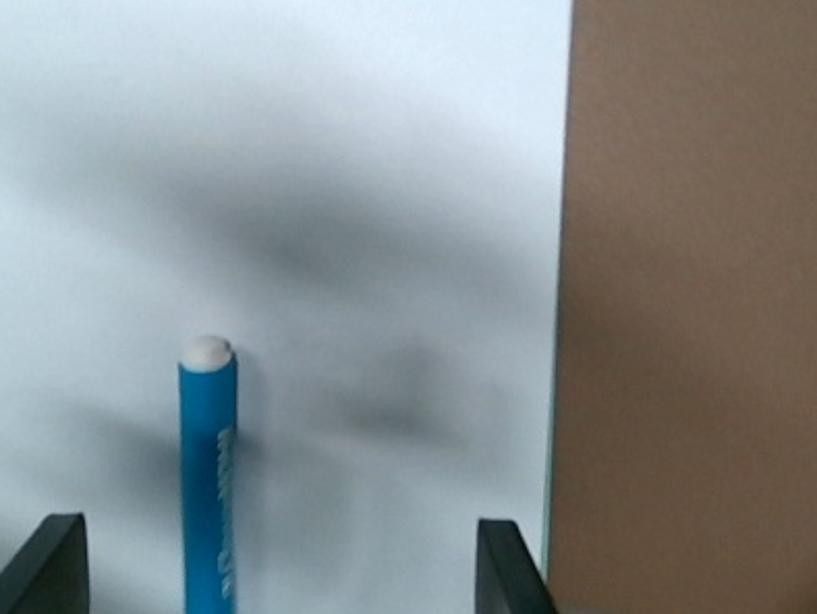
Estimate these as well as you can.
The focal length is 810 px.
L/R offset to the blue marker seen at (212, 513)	Left 2.6cm.
